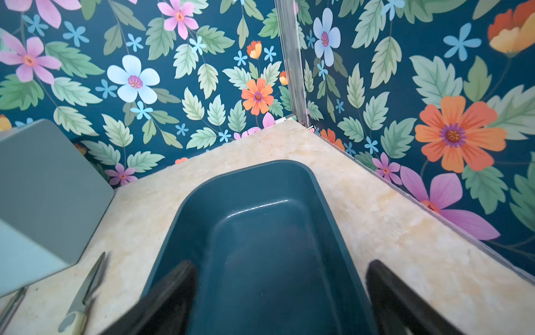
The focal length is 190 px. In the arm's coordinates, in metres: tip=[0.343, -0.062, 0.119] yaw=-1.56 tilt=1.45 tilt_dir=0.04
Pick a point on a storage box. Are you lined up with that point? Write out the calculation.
Storage box: pixel (255, 220)
Where the gripper would land if lowered straight down: below the image
Offset right in the image ~ -0.047 m
Offset up in the image ~ 0.131 m
Image right, in the arm's axes = (cos(yaw), sin(yaw)) = (cos(-1.56), sin(-1.56)) = (0.011, -1.000)
Image up, in the arm's axes = (-sin(yaw), cos(yaw)) = (1.000, 0.011)
Move = offset right * image right + offset up * image up = -0.047 * (0.011, -1.000) + 0.131 * (1.000, 0.011) = (0.130, 0.048) m
New position = tip + move = (0.343, -0.062) + (0.130, 0.048) = (0.473, -0.014) m
Length of the move = sqrt(0.130**2 + 0.048**2) = 0.139 m
Lined up (within 0.02 m)? 0.139 >= 0.02, so no
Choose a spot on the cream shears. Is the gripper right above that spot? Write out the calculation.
Cream shears: pixel (84, 290)
Where the gripper would land if lowered straight down: below the image
Offset right in the image ~ -0.262 m
Offset up in the image ~ 0.063 m
Image right, in the arm's axes = (cos(yaw), sin(yaw)) = (cos(-1.56), sin(-1.56)) = (0.011, -1.000)
Image up, in the arm's axes = (-sin(yaw), cos(yaw)) = (1.000, 0.011)
Move = offset right * image right + offset up * image up = -0.262 * (0.011, -1.000) + 0.063 * (1.000, 0.011) = (0.060, 0.263) m
New position = tip + move = (0.343, -0.062) + (0.060, 0.263) = (0.403, 0.201) m
Length of the move = sqrt(0.060**2 + 0.263**2) = 0.270 m
Lined up (within 0.02 m)? 0.270 >= 0.02, so no
